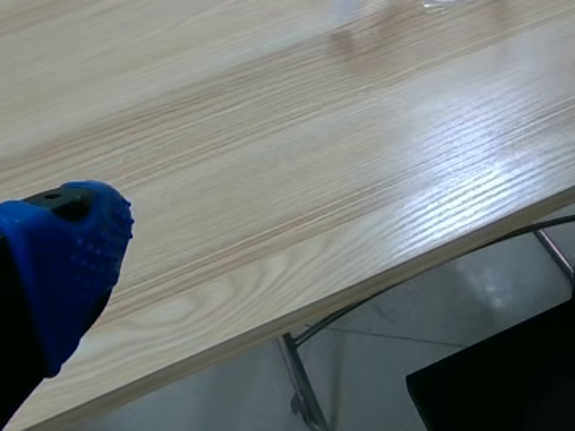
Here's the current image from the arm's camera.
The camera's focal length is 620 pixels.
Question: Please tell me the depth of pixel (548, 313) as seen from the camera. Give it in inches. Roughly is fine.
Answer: 20 in

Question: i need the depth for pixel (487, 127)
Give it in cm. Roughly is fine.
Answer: 35 cm

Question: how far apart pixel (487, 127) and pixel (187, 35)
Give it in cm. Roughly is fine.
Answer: 24 cm

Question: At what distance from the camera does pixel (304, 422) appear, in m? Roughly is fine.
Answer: 1.02 m

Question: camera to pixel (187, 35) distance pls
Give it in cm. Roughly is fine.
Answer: 47 cm

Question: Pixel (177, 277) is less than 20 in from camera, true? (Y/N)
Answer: Y

